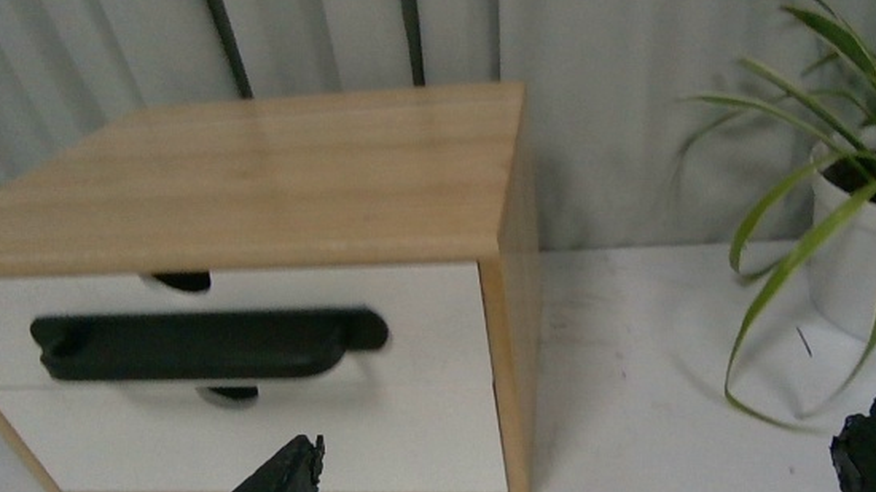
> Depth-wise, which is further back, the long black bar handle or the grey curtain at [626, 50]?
The grey curtain
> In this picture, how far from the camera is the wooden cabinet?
39.6 cm
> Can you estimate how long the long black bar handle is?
18.8 cm
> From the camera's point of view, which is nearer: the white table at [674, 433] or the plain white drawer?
The plain white drawer
